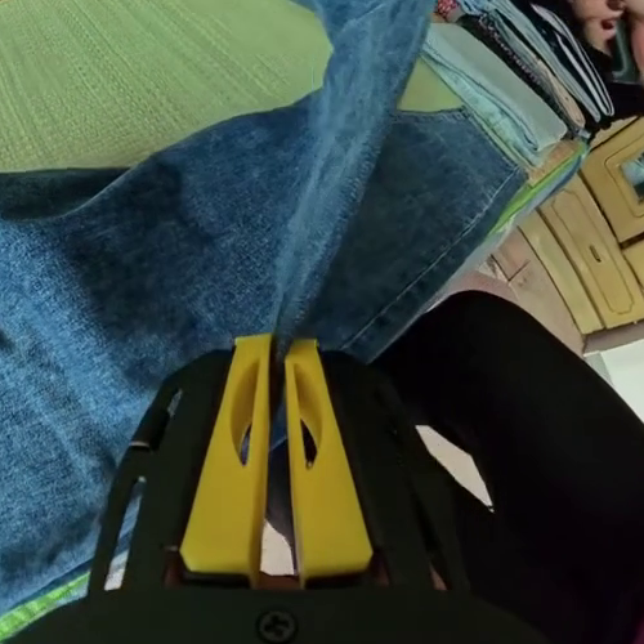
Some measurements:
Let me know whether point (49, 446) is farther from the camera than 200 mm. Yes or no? yes
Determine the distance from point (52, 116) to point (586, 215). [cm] ~220.4 cm
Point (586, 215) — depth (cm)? ~162.8 cm
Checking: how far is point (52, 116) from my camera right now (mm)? ~415 mm
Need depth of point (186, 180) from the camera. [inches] ~15.0 in
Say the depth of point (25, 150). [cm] ~38.4 cm
